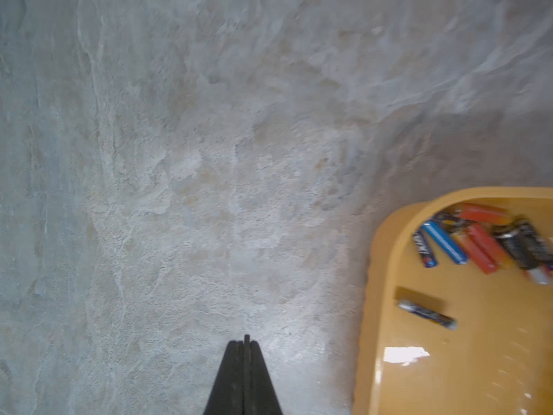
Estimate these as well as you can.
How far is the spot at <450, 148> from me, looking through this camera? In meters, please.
About 0.208 meters from the camera.
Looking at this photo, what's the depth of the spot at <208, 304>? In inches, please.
Estimated at 8.8 inches.
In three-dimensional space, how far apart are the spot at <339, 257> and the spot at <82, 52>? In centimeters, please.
The distance is about 30.7 centimeters.
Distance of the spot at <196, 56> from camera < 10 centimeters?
No
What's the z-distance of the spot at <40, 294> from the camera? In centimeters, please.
22.9 centimeters.
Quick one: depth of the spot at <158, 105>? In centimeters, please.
About 21.1 centimeters from the camera.
